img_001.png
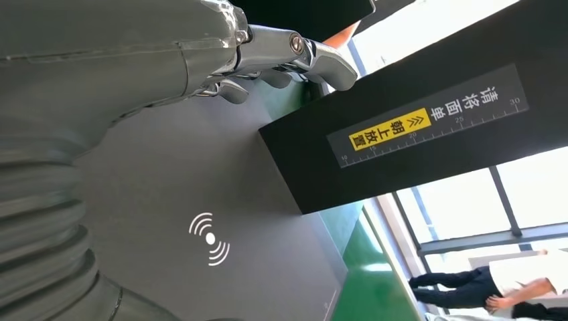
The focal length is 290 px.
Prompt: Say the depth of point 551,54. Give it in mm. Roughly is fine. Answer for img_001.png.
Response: Roughly 257 mm from the viewpoint.

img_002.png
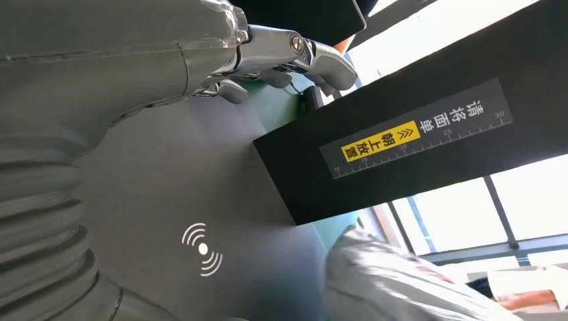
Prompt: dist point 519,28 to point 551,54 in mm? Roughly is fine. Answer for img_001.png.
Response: Roughly 35 mm.

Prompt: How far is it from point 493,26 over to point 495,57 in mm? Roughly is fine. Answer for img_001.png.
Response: Around 28 mm.

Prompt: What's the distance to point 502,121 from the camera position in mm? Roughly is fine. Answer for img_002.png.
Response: Roughly 290 mm from the viewpoint.

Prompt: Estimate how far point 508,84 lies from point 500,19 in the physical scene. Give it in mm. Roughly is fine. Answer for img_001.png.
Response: Approximately 60 mm.

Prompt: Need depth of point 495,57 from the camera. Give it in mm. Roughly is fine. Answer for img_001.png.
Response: It's about 274 mm away.

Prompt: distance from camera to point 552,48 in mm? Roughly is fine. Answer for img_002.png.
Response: The depth is 259 mm.

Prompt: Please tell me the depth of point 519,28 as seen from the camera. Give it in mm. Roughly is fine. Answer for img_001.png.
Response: Maybe 261 mm.

